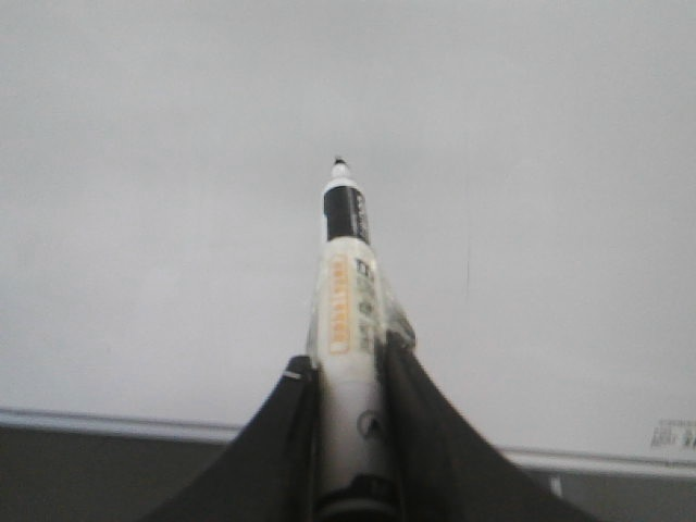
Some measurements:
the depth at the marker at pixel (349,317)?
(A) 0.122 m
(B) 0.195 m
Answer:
A
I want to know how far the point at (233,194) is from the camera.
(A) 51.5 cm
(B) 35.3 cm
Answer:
B
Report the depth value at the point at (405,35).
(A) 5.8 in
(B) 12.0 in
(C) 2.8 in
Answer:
B
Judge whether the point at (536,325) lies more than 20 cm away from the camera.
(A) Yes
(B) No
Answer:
A
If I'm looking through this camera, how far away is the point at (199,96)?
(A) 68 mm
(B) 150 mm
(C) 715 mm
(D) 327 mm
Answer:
D
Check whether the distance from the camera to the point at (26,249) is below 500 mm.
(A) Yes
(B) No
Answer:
A
